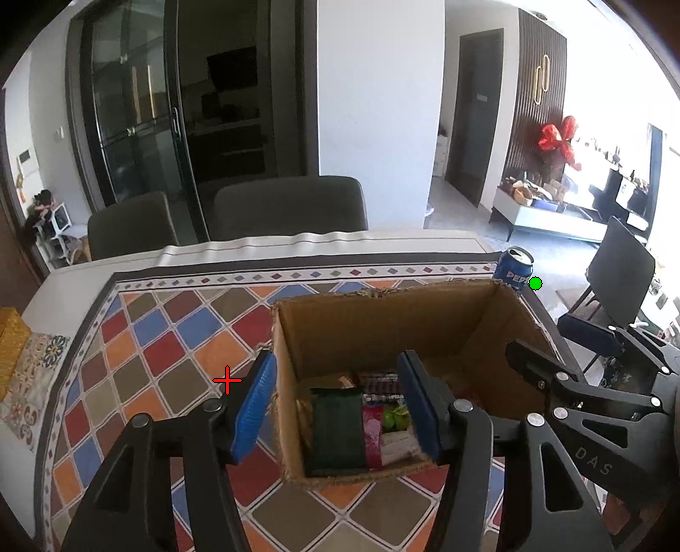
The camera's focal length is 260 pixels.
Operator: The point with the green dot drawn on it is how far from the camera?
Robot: 1567 mm.
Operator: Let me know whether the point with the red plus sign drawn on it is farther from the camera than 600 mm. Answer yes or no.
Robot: No.
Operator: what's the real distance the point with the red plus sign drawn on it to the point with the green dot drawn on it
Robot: 2084 mm.
